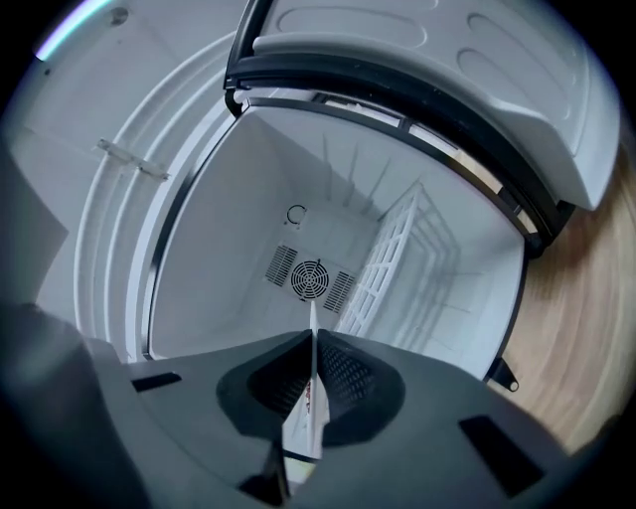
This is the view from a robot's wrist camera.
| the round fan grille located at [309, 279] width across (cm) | 8.0 |
